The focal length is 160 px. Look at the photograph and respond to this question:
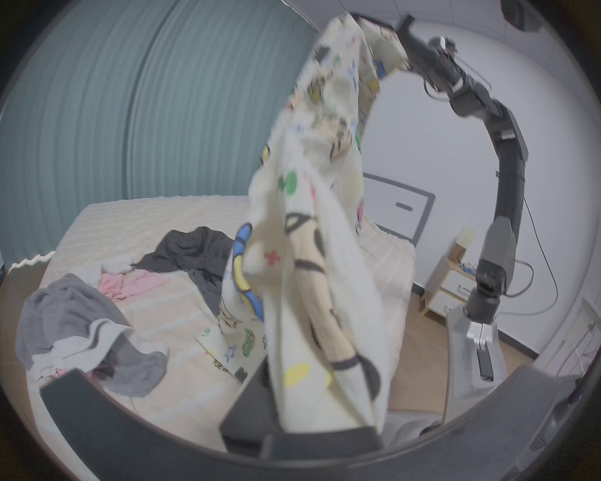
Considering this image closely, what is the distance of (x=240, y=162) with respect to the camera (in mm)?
1583

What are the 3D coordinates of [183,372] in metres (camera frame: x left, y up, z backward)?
(0.175, -0.199, -0.168)

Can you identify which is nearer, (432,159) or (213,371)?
(213,371)

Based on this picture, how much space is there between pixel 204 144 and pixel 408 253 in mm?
1877

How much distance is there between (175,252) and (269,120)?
184.5 cm

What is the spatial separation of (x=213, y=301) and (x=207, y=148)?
5.008 ft

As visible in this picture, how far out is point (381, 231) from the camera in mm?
1152

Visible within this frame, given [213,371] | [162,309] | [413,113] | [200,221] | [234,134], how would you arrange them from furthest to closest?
[234,134]
[413,113]
[200,221]
[162,309]
[213,371]

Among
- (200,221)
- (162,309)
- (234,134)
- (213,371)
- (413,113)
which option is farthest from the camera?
(234,134)

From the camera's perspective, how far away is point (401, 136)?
44.41 inches

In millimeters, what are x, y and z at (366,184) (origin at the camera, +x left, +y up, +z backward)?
(-632, 528, -1422)

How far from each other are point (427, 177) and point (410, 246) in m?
0.614

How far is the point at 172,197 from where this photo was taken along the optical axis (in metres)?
0.926

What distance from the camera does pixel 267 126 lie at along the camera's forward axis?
159.5cm

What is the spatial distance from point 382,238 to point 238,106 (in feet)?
5.800

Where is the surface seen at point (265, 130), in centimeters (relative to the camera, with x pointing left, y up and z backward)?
(38.9, 125.1, -160.2)

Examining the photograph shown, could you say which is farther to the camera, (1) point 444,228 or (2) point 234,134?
(2) point 234,134

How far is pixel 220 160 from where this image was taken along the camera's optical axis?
4.618ft

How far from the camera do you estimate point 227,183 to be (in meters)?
1.578

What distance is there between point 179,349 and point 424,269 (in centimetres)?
163.1

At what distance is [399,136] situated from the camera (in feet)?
3.739

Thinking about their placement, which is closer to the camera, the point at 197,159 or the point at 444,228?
the point at 444,228

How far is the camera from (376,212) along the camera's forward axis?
4.627ft
